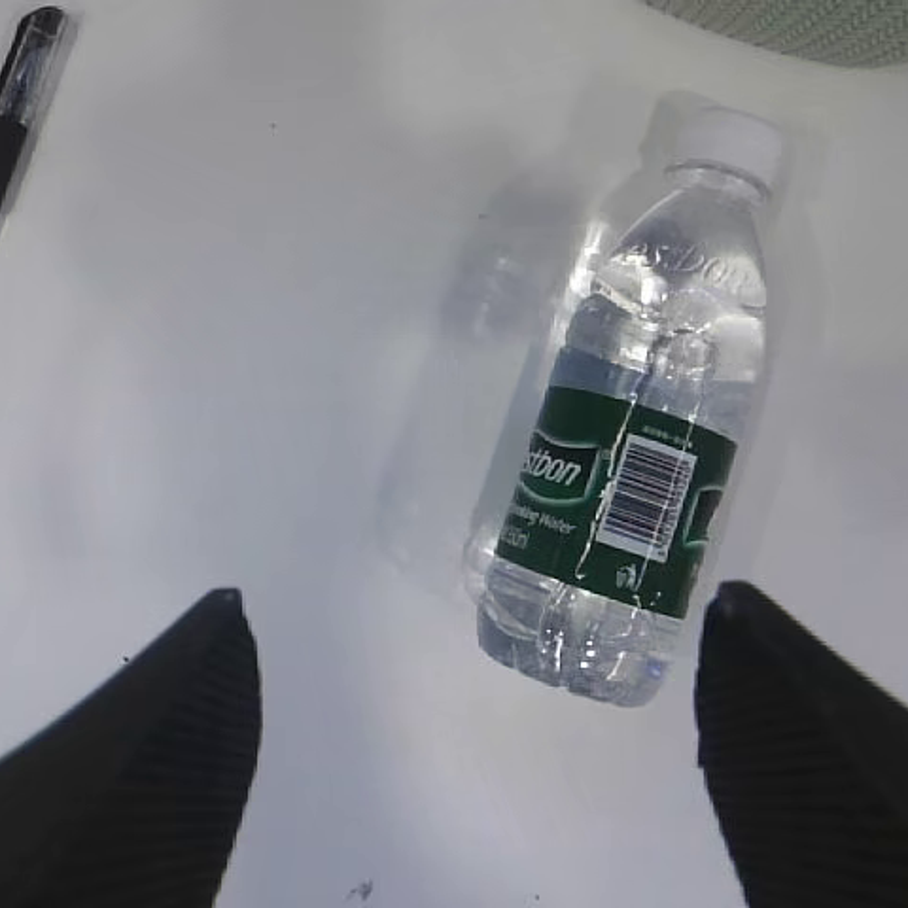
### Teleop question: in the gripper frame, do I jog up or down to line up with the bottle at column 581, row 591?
Move the gripper down.

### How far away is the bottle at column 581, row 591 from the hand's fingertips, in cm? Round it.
It's 14 centimeters.

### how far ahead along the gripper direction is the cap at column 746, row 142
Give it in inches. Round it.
The cap at column 746, row 142 is 7 inches ahead.

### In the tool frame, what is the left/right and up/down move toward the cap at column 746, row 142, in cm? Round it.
The gripper should go 8 centimeters right and 3 centimeters up.

